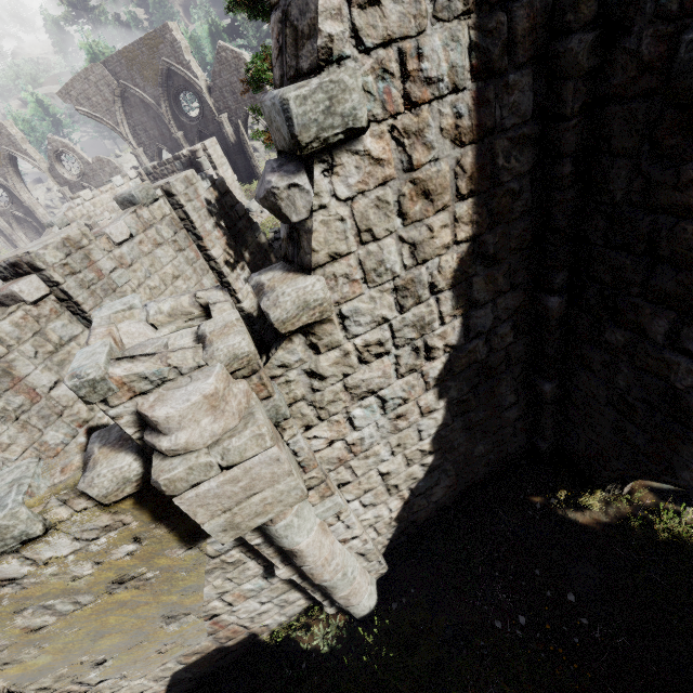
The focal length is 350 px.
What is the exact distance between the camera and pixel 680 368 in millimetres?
3762

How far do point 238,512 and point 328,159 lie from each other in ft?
11.0

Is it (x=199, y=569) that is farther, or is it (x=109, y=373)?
(x=199, y=569)

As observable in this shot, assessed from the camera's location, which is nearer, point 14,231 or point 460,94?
point 460,94

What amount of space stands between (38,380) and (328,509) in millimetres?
5860

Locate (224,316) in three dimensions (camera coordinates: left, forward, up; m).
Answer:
(1.21, 3.45, 0.30)

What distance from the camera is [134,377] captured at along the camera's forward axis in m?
2.87

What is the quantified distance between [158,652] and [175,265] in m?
8.42

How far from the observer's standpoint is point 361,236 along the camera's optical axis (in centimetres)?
337

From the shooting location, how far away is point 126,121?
25.0 meters

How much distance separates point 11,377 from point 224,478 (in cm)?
556

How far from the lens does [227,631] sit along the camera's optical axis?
19.6ft

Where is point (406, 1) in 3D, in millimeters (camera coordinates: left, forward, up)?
(-453, 2611, 2599)

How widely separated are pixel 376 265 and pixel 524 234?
6.60 feet

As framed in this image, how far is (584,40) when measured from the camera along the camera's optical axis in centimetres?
297

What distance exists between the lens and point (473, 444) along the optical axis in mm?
6078

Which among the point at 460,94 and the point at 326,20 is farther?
the point at 460,94

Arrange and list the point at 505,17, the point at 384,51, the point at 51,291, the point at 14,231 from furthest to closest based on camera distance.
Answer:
the point at 14,231 > the point at 51,291 > the point at 505,17 > the point at 384,51

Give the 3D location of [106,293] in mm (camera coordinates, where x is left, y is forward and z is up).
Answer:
(5045, 7289, 1105)

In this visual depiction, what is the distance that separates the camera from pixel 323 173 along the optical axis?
2961 millimetres

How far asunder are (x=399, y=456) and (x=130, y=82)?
99.9ft

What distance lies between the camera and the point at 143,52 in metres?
21.7

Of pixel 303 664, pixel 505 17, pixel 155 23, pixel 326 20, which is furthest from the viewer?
pixel 155 23
